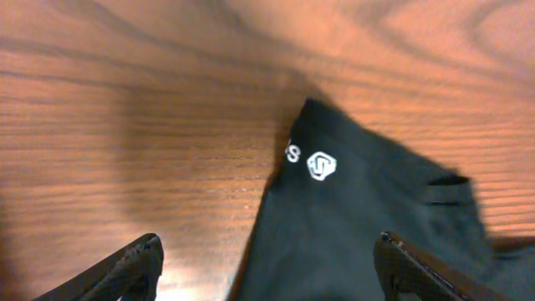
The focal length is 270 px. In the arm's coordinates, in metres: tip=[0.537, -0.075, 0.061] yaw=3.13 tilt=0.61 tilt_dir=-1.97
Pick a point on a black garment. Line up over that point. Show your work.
Black garment: at (387, 191)
Going straight down, the gripper lands at: (238, 218)
Offset right in the picture ≈ 0.102 m
Offset up in the picture ≈ 0.016 m
Picture right, in the arm's axes = (cos(yaw), sin(yaw)) = (cos(3.13), sin(3.13)) = (-1.000, 0.012)
Picture up, in the arm's axes = (-sin(yaw), cos(yaw)) = (-0.012, -1.000)
Move = offset right × picture right + offset up × picture up = 0.102 × (-1.000, 0.012) + 0.016 × (-0.012, -1.000) = (-0.102, -0.015) m
New position = tip + move = (0.537, -0.075) + (-0.102, -0.015) = (0.435, -0.090) m
Distance to move = √((-0.102)² + (-0.015)²) = 0.103 m
Lined up already (within 0.02 m)? 0.103 ≥ 0.02, so no
